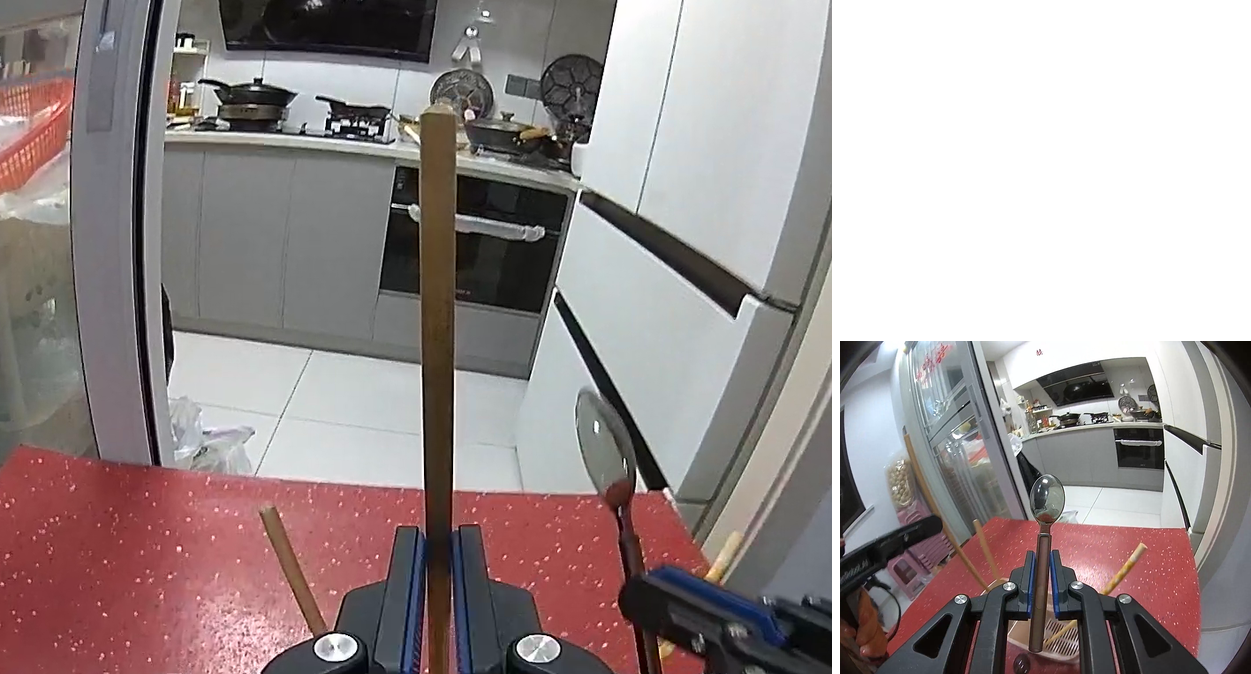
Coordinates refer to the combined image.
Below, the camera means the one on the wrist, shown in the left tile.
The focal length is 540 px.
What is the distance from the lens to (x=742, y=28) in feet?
1.818

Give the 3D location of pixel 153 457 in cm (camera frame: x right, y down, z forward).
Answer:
(-28.7, 12.5, 53.6)

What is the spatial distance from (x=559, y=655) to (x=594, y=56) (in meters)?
2.445

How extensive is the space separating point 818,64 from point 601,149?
767mm

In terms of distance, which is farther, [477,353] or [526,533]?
[477,353]

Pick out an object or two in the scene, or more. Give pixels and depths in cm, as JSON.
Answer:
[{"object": "wooden chopstick", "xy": [436, 329], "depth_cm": 9.5}, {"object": "red speckled table", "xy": [81, 593], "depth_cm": 34.5}]

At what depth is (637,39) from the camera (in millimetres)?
973

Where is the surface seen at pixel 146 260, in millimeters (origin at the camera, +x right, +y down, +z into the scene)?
(-251, -77, 463)

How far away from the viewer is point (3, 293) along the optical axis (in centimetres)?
53.7

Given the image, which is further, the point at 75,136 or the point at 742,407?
the point at 742,407

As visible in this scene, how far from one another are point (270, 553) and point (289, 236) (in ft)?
5.168

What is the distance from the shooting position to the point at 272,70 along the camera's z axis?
6.879 feet

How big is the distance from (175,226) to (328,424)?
97.1 cm

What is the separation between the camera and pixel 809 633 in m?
0.131

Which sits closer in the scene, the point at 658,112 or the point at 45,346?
the point at 45,346

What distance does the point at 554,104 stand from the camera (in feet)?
6.952

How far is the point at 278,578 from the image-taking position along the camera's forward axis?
408 mm

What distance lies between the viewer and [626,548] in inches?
7.27
